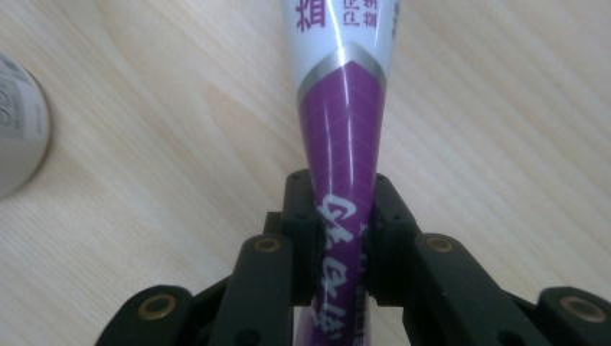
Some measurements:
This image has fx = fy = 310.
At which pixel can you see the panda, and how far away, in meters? I don't see any panda in this image.
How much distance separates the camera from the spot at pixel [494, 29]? Around 0.151 m.
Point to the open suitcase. I can't find the open suitcase in this picture.
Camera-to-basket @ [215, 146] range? I can't spot any basket.
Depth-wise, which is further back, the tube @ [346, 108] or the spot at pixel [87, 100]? It's the spot at pixel [87, 100].
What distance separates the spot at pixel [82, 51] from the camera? Roughly 0.143 m from the viewpoint.
